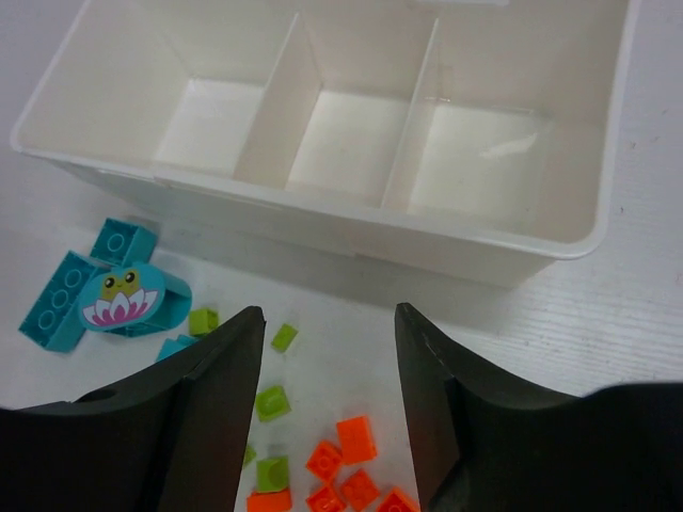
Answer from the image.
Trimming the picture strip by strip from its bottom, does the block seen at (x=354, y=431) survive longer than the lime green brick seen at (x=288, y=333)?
no
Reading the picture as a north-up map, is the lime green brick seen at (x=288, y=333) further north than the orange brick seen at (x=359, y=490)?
yes
